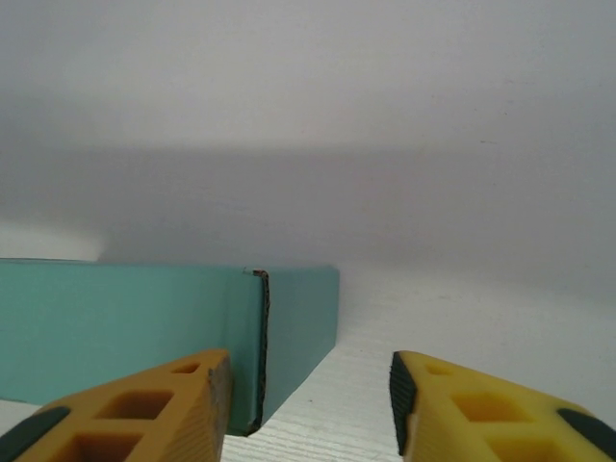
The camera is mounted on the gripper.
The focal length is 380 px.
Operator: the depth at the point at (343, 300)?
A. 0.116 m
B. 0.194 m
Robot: B. 0.194 m
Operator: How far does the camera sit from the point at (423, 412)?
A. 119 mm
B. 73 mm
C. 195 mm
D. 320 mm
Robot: B. 73 mm
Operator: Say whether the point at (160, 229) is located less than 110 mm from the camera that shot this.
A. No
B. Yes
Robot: A. No
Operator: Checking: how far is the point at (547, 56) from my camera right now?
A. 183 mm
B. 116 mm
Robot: A. 183 mm
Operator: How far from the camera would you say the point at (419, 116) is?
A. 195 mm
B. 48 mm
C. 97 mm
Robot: A. 195 mm
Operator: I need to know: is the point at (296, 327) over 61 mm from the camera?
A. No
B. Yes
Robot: B. Yes
